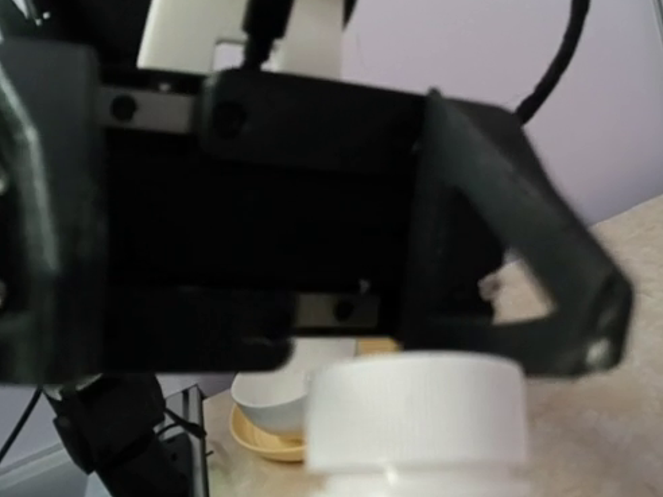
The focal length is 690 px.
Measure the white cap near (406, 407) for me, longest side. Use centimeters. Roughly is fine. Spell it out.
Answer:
three centimetres
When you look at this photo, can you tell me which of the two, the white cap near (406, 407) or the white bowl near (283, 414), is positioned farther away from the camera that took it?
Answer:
the white bowl
